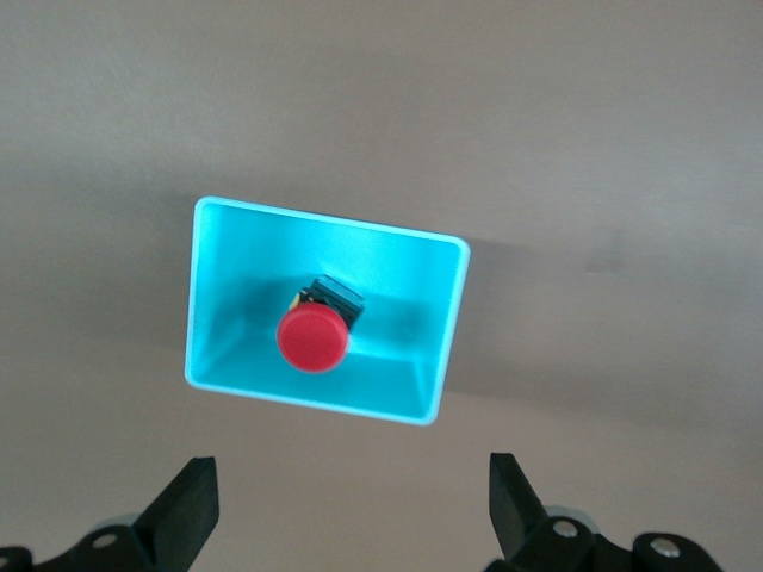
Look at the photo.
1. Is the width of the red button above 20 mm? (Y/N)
Y.
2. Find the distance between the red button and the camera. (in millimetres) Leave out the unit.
243
